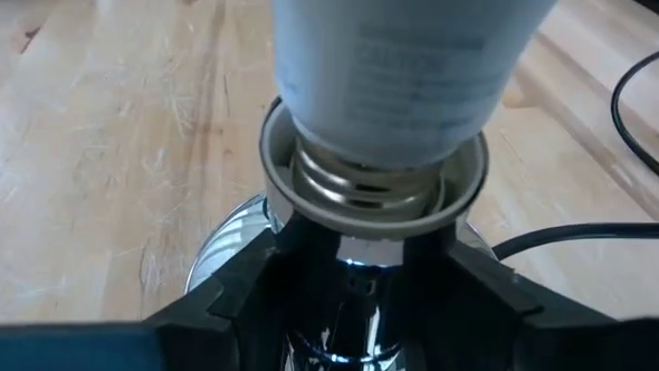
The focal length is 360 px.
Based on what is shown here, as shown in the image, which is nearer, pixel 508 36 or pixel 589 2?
pixel 508 36

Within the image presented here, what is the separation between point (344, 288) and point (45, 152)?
0.184 meters

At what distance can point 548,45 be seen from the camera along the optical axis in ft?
0.956

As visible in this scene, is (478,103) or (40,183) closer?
(478,103)

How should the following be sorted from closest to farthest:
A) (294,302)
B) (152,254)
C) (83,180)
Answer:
1. (294,302)
2. (152,254)
3. (83,180)

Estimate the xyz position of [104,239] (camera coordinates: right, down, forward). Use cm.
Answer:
(-9.4, 2.3, 15.0)

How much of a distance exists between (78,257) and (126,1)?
0.798ft

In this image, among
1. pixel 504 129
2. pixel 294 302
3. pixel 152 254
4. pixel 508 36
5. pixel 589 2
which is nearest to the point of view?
pixel 508 36

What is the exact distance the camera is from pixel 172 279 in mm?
141

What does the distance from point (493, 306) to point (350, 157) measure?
3.9 centimetres

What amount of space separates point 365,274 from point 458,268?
0.90 inches

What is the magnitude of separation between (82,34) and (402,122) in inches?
11.52

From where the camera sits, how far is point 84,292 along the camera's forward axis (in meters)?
0.135

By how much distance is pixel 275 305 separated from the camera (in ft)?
0.276

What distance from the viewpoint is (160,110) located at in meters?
0.206

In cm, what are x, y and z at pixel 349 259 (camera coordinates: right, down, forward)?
(0.4, 1.4, 7.1)

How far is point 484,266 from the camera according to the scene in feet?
0.261

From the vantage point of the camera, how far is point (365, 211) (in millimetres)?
67

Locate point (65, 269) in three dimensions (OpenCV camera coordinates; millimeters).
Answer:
(-103, 33, 140)

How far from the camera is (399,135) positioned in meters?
0.057

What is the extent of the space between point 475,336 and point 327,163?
0.047 metres

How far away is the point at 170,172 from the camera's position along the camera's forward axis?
17.6 centimetres

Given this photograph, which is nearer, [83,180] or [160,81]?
[83,180]
